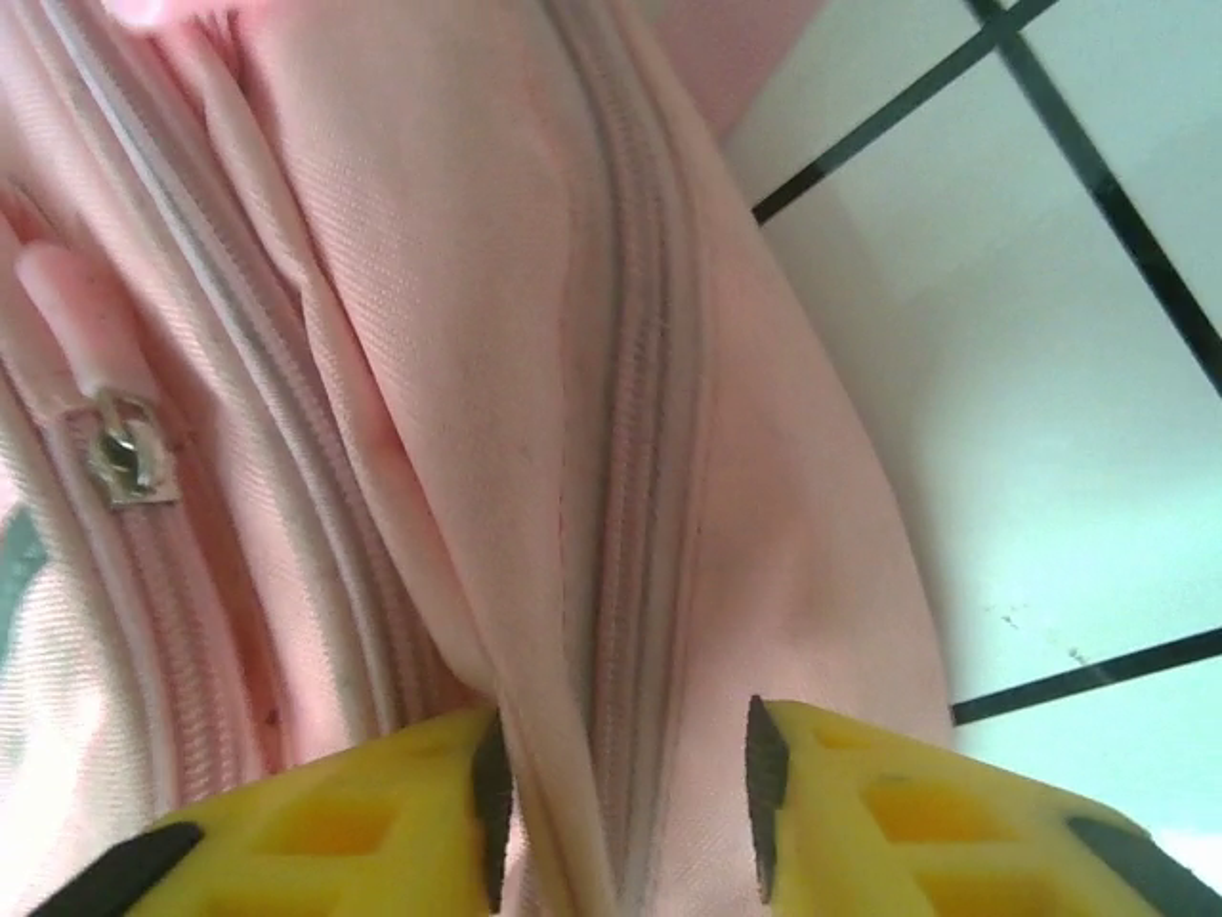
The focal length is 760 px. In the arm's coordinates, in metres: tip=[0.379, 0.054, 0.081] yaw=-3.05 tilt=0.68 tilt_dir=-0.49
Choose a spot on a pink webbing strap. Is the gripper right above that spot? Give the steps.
Pink webbing strap: pixel (728, 46)
Where the gripper would land: (627, 745)
Offset right in the image ≈ -0.015 m (measured in the arm's xy plane; from this camera angle, the point appears right of the landing spot)
Offset up in the image ≈ 0.107 m
Image right, in the arm's axes = (cos(yaw), sin(yaw)) = (cos(-3.05), sin(-3.05)) = (-0.996, -0.091)
Image up, in the arm's axes = (-sin(yaw), cos(yaw)) = (0.091, -0.996)
Move = offset right * image right + offset up * image up = -0.015 * (-0.996, -0.091) + 0.107 * (0.091, -0.996) = (0.025, -0.105) m
Target = tip + move = (0.379, 0.054) + (0.025, -0.105) = (0.404, -0.051) m
Distance to move = sqrt(0.025^2 + (-0.105)^2) = 0.108 m
Lined up (within 0.02 m)? 0.108 >= 0.02, so no
